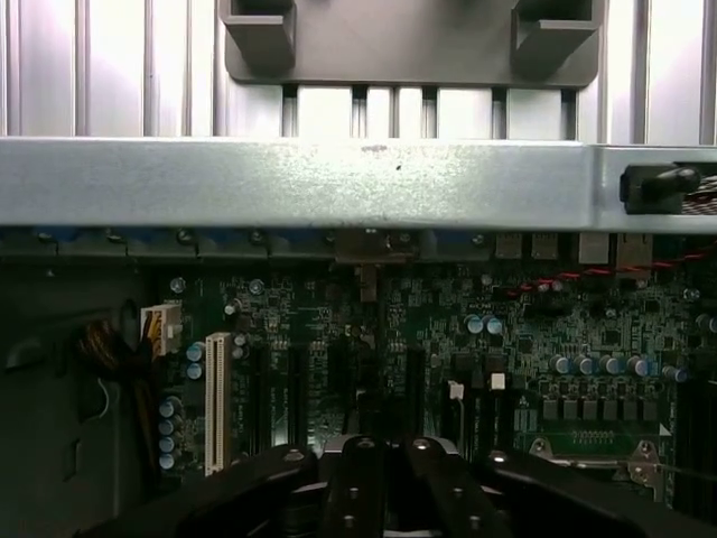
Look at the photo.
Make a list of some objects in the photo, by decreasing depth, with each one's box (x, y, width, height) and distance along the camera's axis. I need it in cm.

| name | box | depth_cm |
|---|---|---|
| silver metal bar | [185, 0, 30, 137] | 25.2 |
| silver metal bar | [145, 0, 44, 137] | 25.1 |
| silver metal bar | [297, 86, 55, 53] | 25.1 |
| silver metal bar | [366, 87, 27, 52] | 25.1 |
| silver metal bar | [85, 0, 66, 137] | 25.0 |
| silver metal bar | [437, 89, 56, 50] | 25.0 |
| silver metal bar | [17, 0, 58, 136] | 25.0 |
| silver metal bar | [395, 87, 31, 52] | 25.0 |
| silver metal bar | [506, 90, 56, 50] | 25.0 |
| silver metal bar | [597, 0, 52, 145] | 24.9 |
| silver metal bar | [645, 0, 60, 146] | 24.9 |
| green computer motherboard | [159, 254, 552, 250] | 23.1 |
| red wire | [508, 240, 209, 57] | 22.6 |
| gray plastic bracket | [218, 0, 387, 89] | 22.0 |
| black cable bundle | [74, 317, 86, 176] | 16.6 |
| silver metal bar | [0, 137, 717, 96] | 8.1 |

